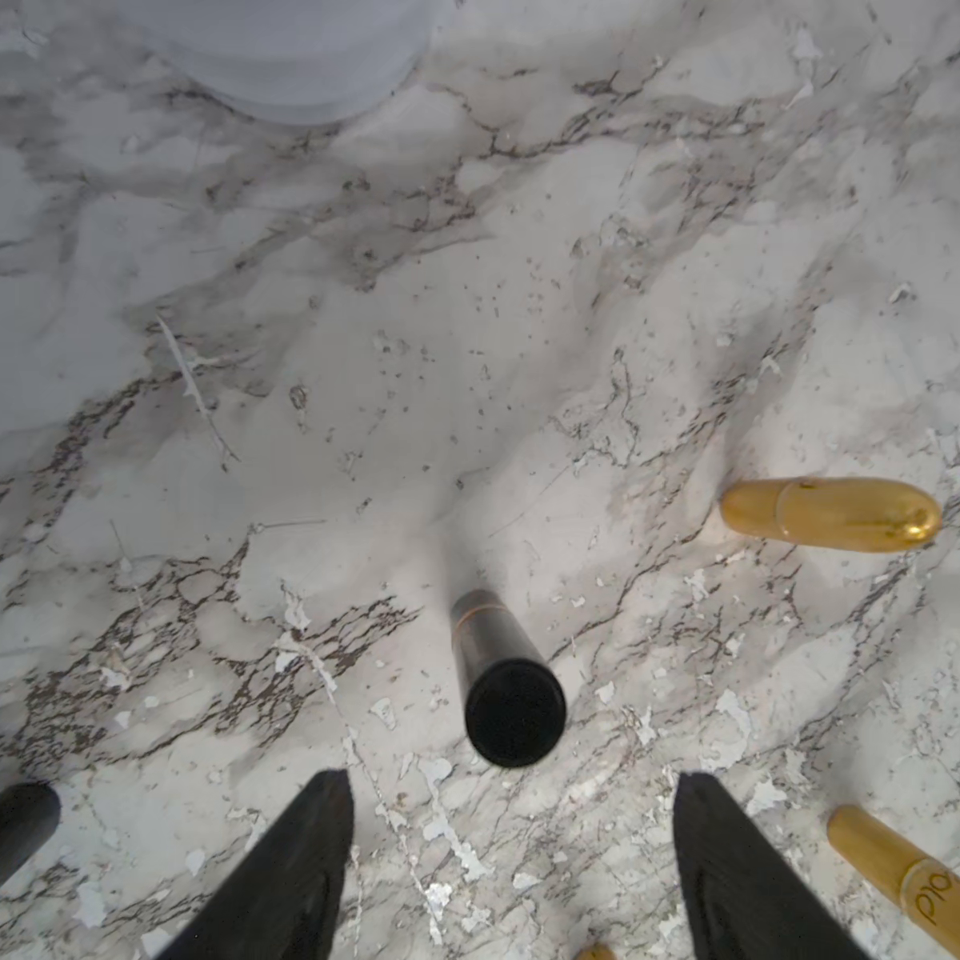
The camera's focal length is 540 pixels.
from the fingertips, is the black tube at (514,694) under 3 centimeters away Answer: Yep
